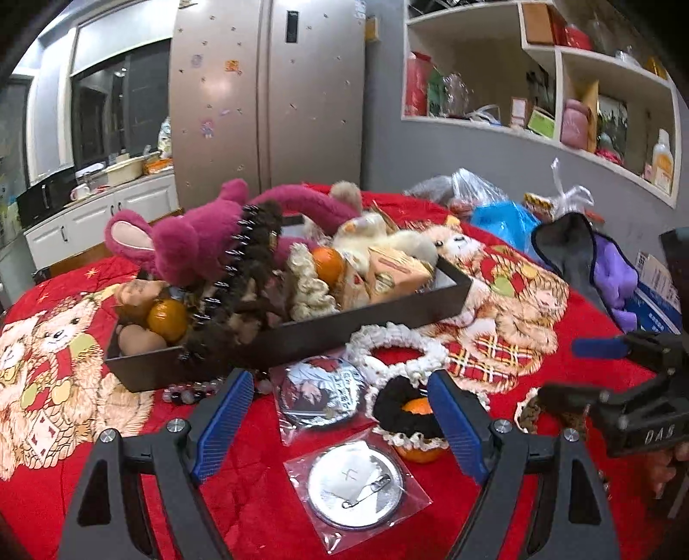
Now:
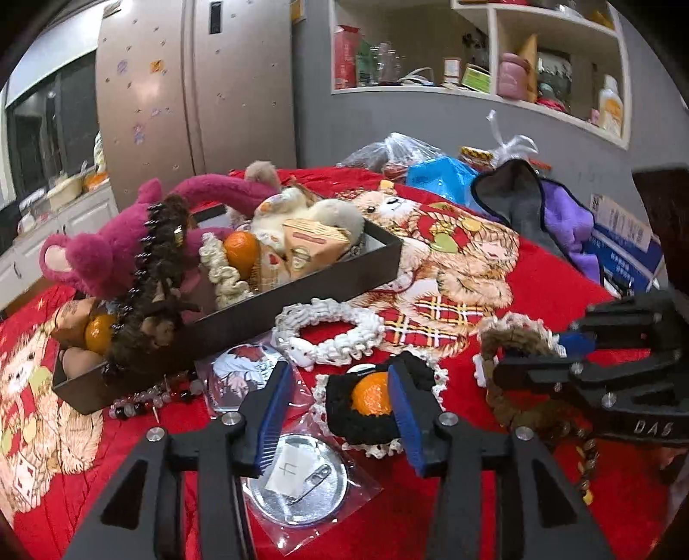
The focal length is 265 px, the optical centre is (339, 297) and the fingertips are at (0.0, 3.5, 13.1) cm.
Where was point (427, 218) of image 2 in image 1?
[490, 260]
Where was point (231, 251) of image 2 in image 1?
[318, 264]
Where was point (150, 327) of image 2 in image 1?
[238, 323]
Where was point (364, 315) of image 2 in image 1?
[432, 344]
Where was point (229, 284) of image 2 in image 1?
[318, 296]
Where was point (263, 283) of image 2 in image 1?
[344, 300]
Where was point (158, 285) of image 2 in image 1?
[250, 284]
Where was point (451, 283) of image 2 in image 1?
[508, 325]
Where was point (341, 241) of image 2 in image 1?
[424, 274]
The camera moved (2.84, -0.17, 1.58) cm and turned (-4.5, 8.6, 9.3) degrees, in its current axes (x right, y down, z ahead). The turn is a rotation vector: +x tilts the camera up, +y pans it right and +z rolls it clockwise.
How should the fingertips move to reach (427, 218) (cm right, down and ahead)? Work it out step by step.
In image 1: (490, 260)
Lens distortion: too large to triangulate
Estimated depth ≈ 31.6 cm
Right of the camera ≈ 11.4 cm
Down from the camera ≈ -10.1 cm
Offset = (right, down, depth) − fingertips = (11.4, -10.1, 31.6) − (0.0, 3.5, 13.1) = (11.4, -13.6, 18.5) cm
Between the fingers? no
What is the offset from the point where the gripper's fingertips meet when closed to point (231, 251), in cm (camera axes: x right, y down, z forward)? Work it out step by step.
In image 1: (318, 264)
Lens distortion: too large to triangulate
Estimated depth ≈ 18.3 cm
Right of the camera ≈ -7.9 cm
Down from the camera ≈ -3.4 cm
Offset = (right, down, depth) − fingertips = (-7.9, -3.4, 18.3) − (0.0, 3.5, 13.1) = (-7.9, -6.9, 5.2) cm
Between the fingers? no
